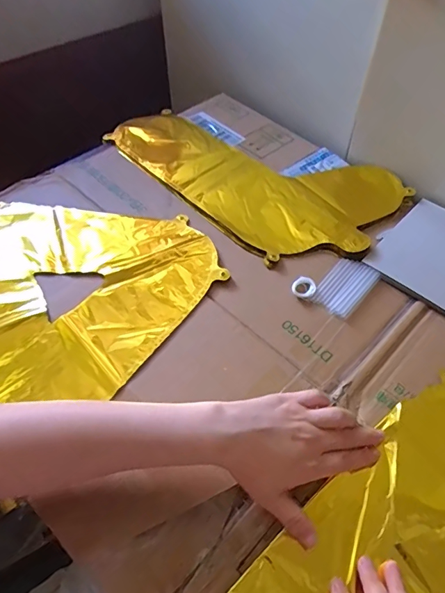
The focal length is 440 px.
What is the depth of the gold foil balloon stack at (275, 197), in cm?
61.1
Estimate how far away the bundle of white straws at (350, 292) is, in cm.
51.1
